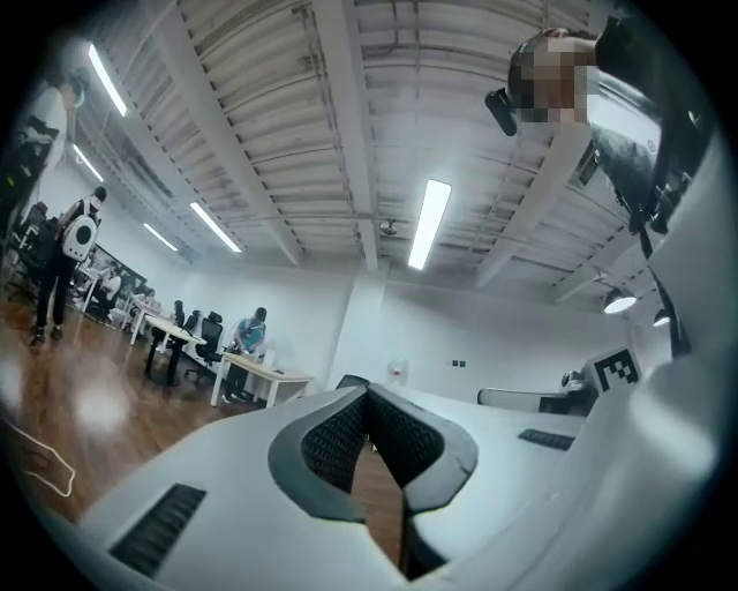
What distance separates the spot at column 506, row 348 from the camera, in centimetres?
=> The camera is 243.4 centimetres from the spot at column 506, row 348.
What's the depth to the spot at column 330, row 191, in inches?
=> It's 82.4 inches away.
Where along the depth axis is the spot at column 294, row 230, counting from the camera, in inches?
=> The spot at column 294, row 230 sits about 116.6 inches away.
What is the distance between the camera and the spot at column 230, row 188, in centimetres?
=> Estimated at 215.8 centimetres.
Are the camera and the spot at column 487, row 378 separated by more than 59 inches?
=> Yes.
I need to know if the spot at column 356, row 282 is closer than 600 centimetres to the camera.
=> Yes.
